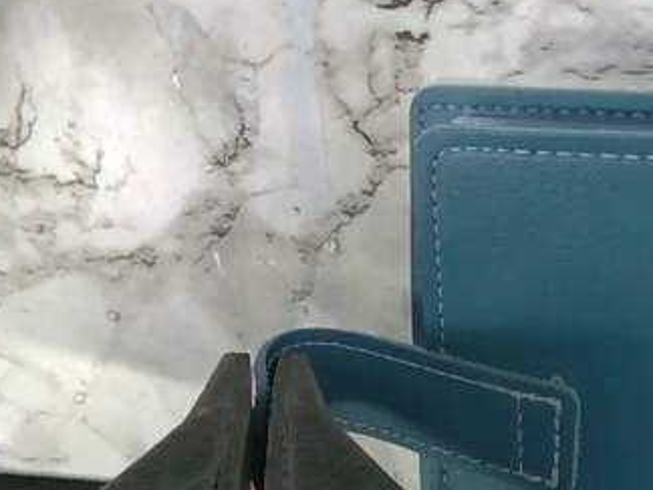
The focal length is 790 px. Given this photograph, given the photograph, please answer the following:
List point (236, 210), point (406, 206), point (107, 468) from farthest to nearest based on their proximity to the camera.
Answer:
1. point (107, 468)
2. point (236, 210)
3. point (406, 206)

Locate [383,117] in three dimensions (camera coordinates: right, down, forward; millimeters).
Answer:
(12, -26, 162)

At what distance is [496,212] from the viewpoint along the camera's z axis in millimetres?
124

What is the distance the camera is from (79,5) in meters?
0.198

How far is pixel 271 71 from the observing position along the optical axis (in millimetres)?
173

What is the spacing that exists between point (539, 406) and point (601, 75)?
0.057 meters

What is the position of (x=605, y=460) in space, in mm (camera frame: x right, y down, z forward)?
(45, 35, 128)

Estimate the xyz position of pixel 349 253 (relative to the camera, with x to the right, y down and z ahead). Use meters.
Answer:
(0.005, 0.002, 0.179)

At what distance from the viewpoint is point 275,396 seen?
0.119 metres

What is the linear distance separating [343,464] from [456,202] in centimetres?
5.2

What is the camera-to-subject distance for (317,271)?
0.610 feet

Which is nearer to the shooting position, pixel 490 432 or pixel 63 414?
pixel 490 432

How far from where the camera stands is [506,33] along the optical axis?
5.63 inches

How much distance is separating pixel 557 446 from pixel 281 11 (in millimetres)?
102

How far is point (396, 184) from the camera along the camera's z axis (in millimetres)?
166

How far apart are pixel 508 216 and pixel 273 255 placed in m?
0.080

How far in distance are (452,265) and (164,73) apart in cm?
9.6

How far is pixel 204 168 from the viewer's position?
0.638 feet

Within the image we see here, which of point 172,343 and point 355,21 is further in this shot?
point 172,343

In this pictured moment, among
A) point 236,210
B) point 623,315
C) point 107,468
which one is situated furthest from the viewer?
point 107,468

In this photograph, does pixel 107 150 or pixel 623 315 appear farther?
pixel 107 150

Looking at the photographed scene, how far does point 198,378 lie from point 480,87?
0.124 meters

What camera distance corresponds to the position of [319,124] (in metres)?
0.171
